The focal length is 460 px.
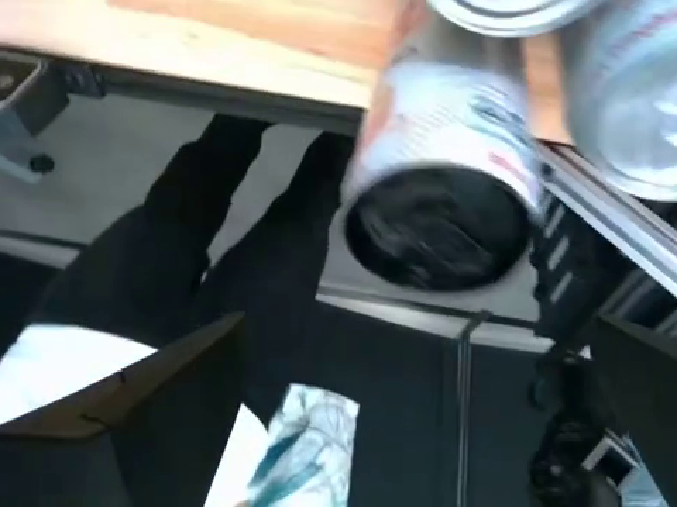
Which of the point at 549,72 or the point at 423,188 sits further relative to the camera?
the point at 549,72

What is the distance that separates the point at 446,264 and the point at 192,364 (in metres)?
0.085

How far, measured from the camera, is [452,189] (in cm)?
12.2

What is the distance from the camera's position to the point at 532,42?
0.749 feet

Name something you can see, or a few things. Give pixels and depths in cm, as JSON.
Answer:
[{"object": "silver-topped can", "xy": [676, 85], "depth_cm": 11.1}, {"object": "dark-topped can", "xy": [439, 211], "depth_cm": 12.8}]

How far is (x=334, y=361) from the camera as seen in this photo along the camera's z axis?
62.31 inches

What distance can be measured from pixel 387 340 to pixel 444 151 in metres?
1.569

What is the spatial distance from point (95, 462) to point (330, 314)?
5.390 ft

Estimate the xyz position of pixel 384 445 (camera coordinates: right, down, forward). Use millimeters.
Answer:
(145, 598, 1415)

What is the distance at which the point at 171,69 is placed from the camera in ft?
0.972

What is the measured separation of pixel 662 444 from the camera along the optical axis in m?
0.078

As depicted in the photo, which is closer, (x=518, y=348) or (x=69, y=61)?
(x=69, y=61)

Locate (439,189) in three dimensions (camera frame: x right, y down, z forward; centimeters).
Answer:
(2.8, -1.7, 12.3)

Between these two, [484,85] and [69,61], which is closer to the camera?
[484,85]

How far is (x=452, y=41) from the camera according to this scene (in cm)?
14.4

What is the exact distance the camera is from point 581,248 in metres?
0.310

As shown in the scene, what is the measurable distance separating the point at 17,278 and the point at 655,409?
7.025ft

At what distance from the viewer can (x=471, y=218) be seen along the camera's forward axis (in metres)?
0.128
